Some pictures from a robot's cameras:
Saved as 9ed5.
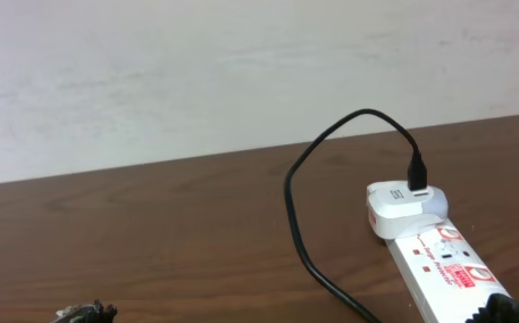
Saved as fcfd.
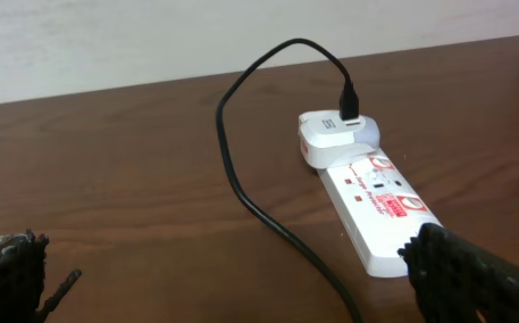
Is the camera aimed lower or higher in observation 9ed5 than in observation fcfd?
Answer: higher
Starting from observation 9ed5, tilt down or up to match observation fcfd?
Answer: down
